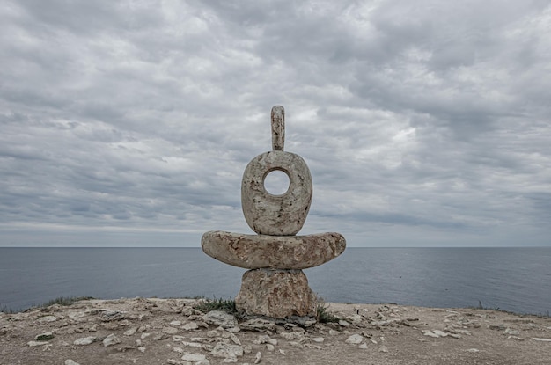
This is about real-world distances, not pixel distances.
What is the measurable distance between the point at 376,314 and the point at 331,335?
2.68 meters

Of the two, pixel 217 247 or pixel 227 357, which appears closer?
pixel 227 357

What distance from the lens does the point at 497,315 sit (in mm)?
10969

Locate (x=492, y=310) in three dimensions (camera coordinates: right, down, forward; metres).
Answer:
(6.61, 3.92, 11.73)

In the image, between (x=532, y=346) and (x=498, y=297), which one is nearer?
(x=532, y=346)

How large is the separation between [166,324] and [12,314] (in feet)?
13.7

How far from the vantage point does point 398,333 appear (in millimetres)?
8297

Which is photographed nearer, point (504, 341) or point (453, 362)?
point (453, 362)

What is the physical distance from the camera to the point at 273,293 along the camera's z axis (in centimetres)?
819

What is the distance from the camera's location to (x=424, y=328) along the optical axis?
8930mm

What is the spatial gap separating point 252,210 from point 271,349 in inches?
120

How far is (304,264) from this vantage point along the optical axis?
27.3 ft

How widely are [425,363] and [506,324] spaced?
467 centimetres

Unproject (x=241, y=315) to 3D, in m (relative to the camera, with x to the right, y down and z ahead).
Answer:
(-0.73, 2.87, 8.30)

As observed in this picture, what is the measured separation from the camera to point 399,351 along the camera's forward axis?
709cm

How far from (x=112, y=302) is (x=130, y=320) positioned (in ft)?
9.96

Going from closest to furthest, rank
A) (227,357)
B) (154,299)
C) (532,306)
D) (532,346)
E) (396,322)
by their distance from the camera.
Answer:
(227,357)
(532,346)
(396,322)
(154,299)
(532,306)

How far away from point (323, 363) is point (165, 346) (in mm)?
2697

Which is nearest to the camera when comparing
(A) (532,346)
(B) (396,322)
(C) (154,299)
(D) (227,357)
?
(D) (227,357)

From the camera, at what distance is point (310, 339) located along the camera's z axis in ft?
24.6

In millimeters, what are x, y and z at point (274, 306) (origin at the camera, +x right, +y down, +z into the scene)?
(-28, 2620, 8125)

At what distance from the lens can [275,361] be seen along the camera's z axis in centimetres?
624

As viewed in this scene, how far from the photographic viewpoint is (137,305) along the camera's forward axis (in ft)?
31.1
